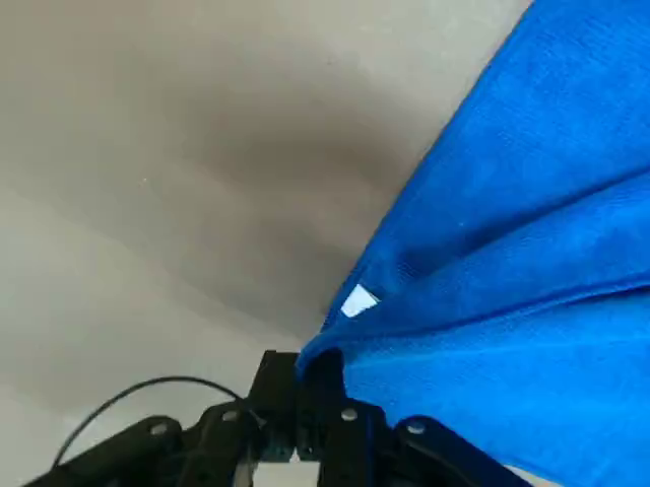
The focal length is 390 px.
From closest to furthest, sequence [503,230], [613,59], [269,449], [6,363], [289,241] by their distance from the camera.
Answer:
1. [269,449]
2. [613,59]
3. [503,230]
4. [289,241]
5. [6,363]

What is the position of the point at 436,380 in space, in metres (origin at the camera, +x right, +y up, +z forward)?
(0.060, -0.074, 0.217)

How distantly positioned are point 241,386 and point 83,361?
115 millimetres

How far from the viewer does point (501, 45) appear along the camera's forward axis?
16.2 centimetres

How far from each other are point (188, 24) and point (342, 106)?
78 millimetres

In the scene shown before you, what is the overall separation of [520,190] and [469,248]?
0.120 ft

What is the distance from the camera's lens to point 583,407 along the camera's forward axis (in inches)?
8.94

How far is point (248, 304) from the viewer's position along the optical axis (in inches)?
9.27

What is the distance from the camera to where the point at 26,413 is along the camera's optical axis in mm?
306

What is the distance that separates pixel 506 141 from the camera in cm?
17.6

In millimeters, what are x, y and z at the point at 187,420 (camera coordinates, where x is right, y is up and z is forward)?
(-103, -127, 285)

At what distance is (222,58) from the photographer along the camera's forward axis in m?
0.180

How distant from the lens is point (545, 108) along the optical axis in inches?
6.62

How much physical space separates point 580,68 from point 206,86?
0.164m

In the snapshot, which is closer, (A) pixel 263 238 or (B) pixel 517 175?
(B) pixel 517 175

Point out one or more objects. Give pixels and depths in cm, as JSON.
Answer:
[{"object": "small white tag", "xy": [359, 300], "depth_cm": 22.2}]

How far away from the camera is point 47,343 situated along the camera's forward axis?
0.273 m

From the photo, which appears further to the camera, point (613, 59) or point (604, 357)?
point (604, 357)
